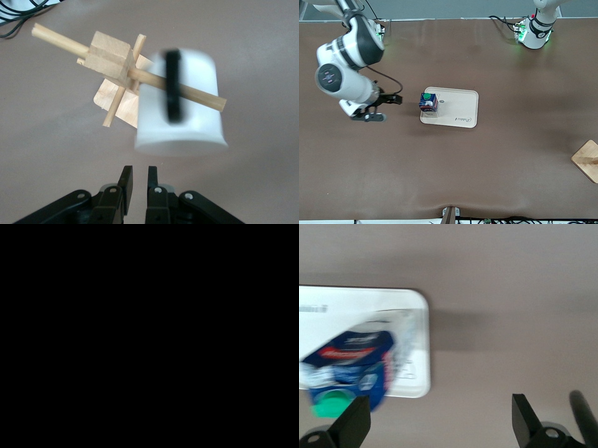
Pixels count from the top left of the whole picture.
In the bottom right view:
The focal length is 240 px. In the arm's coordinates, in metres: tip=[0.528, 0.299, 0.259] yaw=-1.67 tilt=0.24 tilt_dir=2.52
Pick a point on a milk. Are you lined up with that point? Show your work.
Milk: pixel (350, 366)
Where the gripper would land: (467, 297)
Gap right in the image ~ -0.104 m
Gap up in the image ~ -0.020 m
Image right, in the arm's axes = (cos(yaw), sin(yaw)) = (cos(-1.67), sin(-1.67)) = (-0.099, -0.995)
Image up, in the arm's axes = (-sin(yaw), cos(yaw)) = (0.995, -0.099)
Move = gap right * image right + gap up * image up = -0.104 * (-0.099, -0.995) + (-0.020) * (0.995, -0.099) = (-0.010, 0.105) m
Target = tip + move = (0.528, 0.299) + (-0.010, 0.105) = (0.518, 0.404) m
Length of the move = sqrt((-0.010)**2 + 0.105**2) = 0.105 m
Lined up (within 0.02 m)? 0.105 >= 0.02, so no
